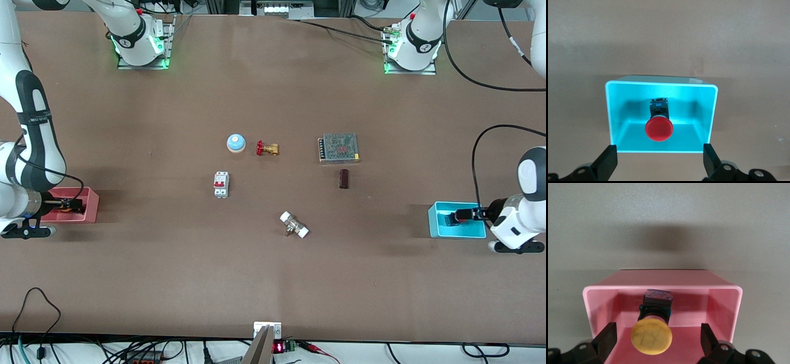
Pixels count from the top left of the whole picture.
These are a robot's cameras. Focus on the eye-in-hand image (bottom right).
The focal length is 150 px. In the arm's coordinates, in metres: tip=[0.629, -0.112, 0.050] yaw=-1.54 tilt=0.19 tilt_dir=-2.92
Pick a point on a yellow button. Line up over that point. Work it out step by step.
Yellow button: pixel (652, 335)
Spot straight below the gripper: (660, 327)
Error right in the image ~ -0.007 m
Error up in the image ~ 0.015 m, after correcting for the viewing angle (in raw pixels, the point is below the landing spot)
Image right, in the arm's axes = (cos(yaw), sin(yaw)) = (cos(-1.54), sin(-1.54)) = (0.031, -1.000)
Image up, in the arm's axes = (-sin(yaw), cos(yaw)) = (1.000, 0.031)
Move = error right * image right + error up * image up = -0.007 * (0.031, -1.000) + 0.015 * (1.000, 0.031) = (0.015, 0.007) m
Goal = tip + move = (0.629, -0.112) + (0.015, 0.007) = (0.644, -0.105) m
Length of the move = sqrt(0.015**2 + 0.007**2) = 0.017 m
Lined up to begin with (within 0.02 m)? 0.017 < 0.02, so yes
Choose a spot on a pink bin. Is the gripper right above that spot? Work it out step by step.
Pink bin: pixel (661, 283)
Spot straight below the gripper: (660, 327)
Error right in the image ~ 0.003 m
Error up in the image ~ 0.056 m
Image right, in the arm's axes = (cos(yaw), sin(yaw)) = (cos(-1.54), sin(-1.54)) = (0.031, -1.000)
Image up, in the arm's axes = (-sin(yaw), cos(yaw)) = (1.000, 0.031)
Move = error right * image right + error up * image up = 0.003 * (0.031, -1.000) + 0.056 * (1.000, 0.031) = (0.056, -0.001) m
Goal = tip + move = (0.629, -0.112) + (0.056, -0.001) = (0.685, -0.113) m
Length of the move = sqrt(0.056**2 + (-0.001)**2) = 0.056 m
Lined up (within 0.02 m)? 0.056 >= 0.02, so no
